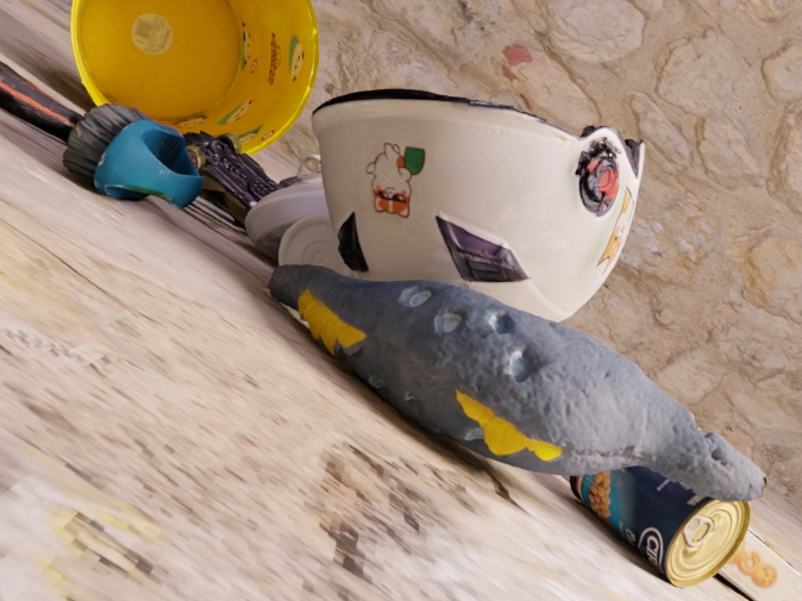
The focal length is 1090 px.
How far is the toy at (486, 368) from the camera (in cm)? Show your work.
Endpoints: (269, 289), (765, 487)
Real span ≈ 33.1 cm
Span in pixels = √((765 - 269)² + (487 - 289)²) = 534 px
Distance from the camera = focal length · real span / span in pixels = 1090 · 33.1 / 534 = 67.6 cm
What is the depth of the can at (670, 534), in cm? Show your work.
Endpoints: (569, 482), (743, 541)
Real span ≈ 12.8 cm
Span in pixels = √((743 - 569)² + (541 - 482)²) = 184 px
Distance from the camera = focal length · real span / span in pixels = 1090 · 12.8 / 184 = 75.8 cm
